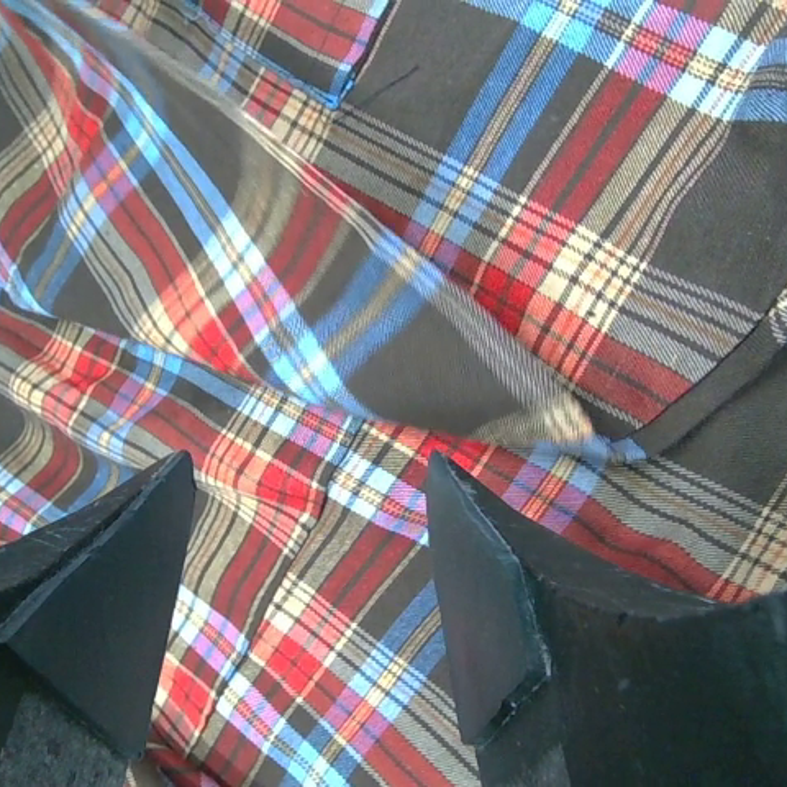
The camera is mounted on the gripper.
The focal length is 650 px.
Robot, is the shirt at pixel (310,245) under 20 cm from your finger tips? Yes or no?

Yes.

